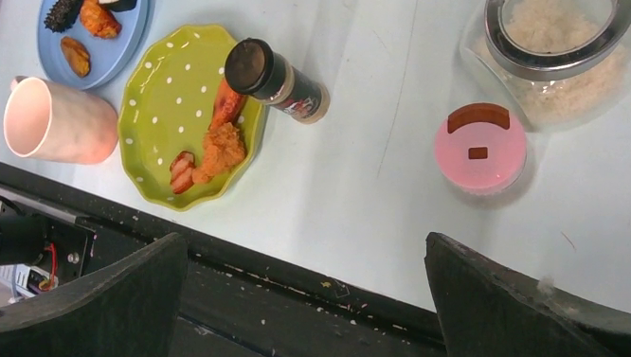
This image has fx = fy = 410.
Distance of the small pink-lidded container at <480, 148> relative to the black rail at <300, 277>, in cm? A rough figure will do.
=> 22 centimetres
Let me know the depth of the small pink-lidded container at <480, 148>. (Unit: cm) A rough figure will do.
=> It's roughly 22 centimetres from the lens.
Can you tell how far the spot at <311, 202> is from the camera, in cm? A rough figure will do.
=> Its depth is about 38 centimetres.
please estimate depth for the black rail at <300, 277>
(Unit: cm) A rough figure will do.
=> Roughly 38 centimetres.
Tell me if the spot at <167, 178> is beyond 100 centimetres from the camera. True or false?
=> false
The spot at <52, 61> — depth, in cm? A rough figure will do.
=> Maybe 55 centimetres.
